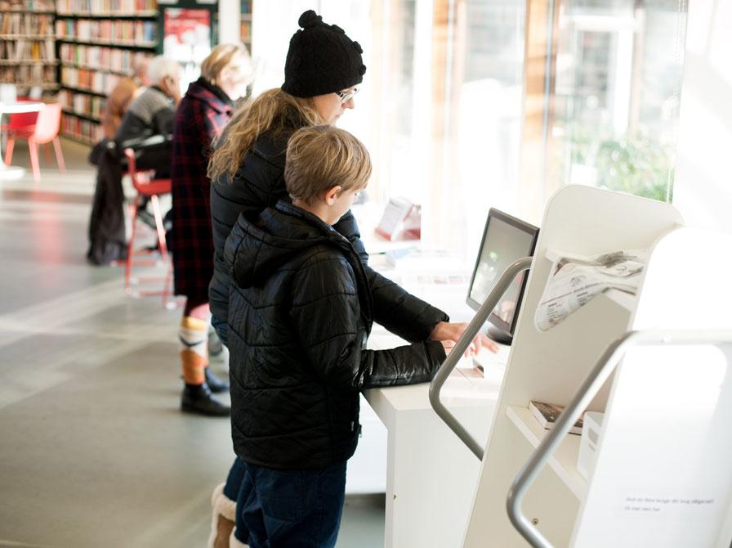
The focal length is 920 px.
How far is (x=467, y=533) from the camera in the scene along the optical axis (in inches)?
73.3

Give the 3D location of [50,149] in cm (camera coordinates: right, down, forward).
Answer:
(-454, -179, 1319)

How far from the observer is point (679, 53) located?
251cm

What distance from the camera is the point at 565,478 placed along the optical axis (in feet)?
5.06

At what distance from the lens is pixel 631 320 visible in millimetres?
1352

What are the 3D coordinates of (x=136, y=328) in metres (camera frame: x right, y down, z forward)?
(-1.38, 0.33, 5.50)

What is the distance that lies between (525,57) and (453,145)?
3.92 ft

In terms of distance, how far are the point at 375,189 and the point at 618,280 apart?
4.73 metres

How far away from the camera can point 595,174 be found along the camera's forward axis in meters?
3.12

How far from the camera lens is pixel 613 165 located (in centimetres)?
298

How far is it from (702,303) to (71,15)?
47.9 feet

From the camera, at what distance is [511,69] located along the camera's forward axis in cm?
376

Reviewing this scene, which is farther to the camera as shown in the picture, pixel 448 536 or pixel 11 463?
pixel 11 463

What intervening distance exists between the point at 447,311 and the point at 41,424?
2.04 metres

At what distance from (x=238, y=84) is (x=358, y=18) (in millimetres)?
2218

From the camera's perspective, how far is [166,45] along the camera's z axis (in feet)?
28.5

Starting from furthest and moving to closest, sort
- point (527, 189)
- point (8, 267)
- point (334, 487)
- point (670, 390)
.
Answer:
1. point (8, 267)
2. point (527, 189)
3. point (334, 487)
4. point (670, 390)

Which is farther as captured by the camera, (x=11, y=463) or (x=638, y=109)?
(x=11, y=463)

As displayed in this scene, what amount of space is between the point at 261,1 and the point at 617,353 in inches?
216

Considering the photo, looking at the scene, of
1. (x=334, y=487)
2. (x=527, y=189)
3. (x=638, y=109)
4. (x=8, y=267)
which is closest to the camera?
(x=334, y=487)

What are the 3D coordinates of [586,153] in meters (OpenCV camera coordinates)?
(0.76, -0.41, 3.15)

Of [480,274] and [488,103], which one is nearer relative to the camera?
[480,274]

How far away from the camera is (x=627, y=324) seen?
1763mm
